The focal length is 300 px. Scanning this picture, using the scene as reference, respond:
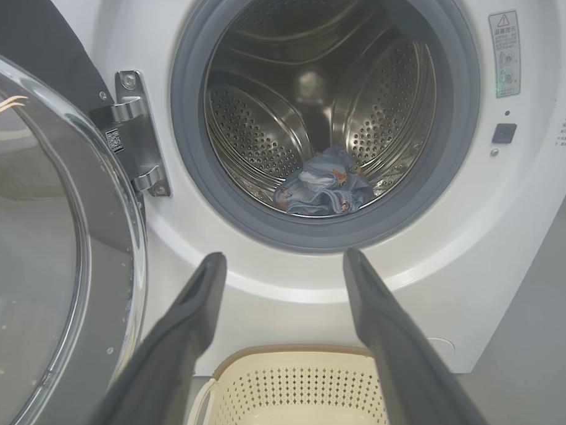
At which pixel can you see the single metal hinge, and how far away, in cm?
(136,134), 32.6 cm

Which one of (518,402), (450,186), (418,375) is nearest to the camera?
(418,375)

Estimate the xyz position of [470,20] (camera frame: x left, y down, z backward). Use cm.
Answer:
(-18.0, -18.6, -27.4)

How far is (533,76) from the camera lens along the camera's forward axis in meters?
0.295

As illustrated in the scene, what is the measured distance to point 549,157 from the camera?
32.2 cm

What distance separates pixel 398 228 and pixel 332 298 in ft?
0.463

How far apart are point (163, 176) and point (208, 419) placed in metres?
0.332

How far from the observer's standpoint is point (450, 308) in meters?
0.449

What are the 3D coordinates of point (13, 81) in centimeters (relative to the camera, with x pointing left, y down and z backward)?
(13.5, -6.6, -14.7)

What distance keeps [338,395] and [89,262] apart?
445mm

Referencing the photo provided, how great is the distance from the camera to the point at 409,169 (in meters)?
0.416

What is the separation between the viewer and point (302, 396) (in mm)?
518

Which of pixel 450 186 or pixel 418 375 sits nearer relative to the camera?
pixel 418 375

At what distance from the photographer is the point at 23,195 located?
222mm

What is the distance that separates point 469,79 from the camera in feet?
0.995

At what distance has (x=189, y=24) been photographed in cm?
28.9

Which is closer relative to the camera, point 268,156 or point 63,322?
point 63,322

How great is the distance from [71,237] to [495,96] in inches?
17.02
